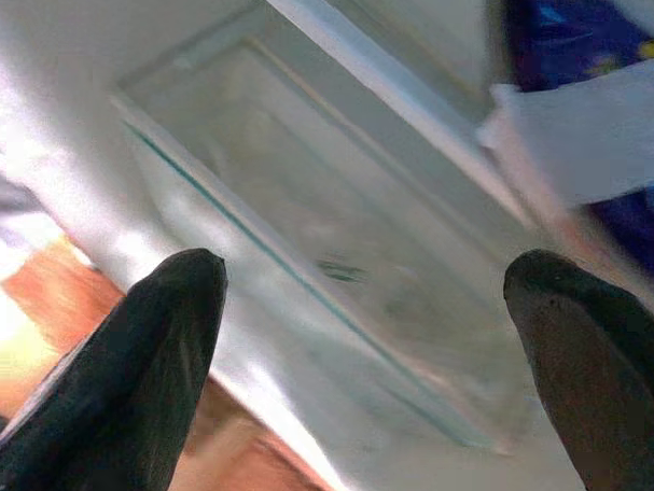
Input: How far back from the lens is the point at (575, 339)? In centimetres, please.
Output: around 7.4 centimetres
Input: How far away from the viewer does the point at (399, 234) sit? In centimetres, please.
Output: around 38.1 centimetres
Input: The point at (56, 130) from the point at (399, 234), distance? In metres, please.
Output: around 0.276 metres
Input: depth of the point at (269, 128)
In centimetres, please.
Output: around 40.5 centimetres
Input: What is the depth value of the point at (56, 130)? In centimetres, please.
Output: around 31.9 centimetres
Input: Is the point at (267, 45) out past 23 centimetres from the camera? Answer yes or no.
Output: yes
